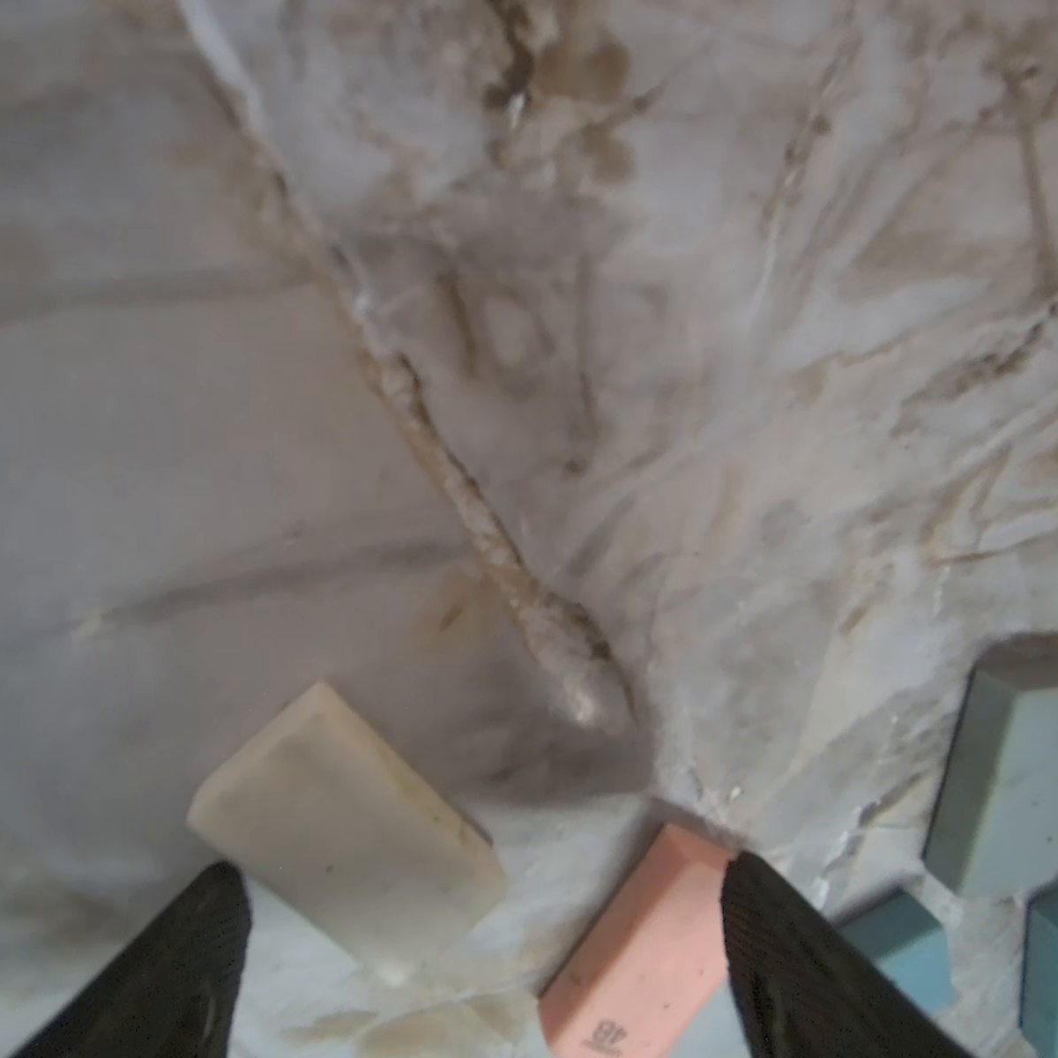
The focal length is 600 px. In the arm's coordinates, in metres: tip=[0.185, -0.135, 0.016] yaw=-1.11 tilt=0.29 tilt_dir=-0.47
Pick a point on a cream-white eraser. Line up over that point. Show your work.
Cream-white eraser: pixel (315, 809)
Going straight down, the gripper lands at: (483, 876)
Offset right in the image ≈ -0.025 m
Offset up in the image ≈ 0.016 m
Image right, in the arm's axes = (cos(yaw), sin(yaw)) = (cos(-1.11), sin(-1.11)) = (0.445, -0.896)
Image up, in the arm's axes = (-sin(yaw), cos(yaw)) = (0.896, 0.445)
Move = offset right · image right + offset up · image up = -0.025 · (0.445, -0.896) + 0.016 · (0.896, 0.445) = (0.003, 0.030) m
Target = tip + move = (0.185, -0.135) + (0.003, 0.030) = (0.188, -0.105) m
Length of the move = √(0.003² + 0.030²) = 0.030 m
Lined up before moving (within 0.02 m)? 0.030 ≥ 0.02, so no
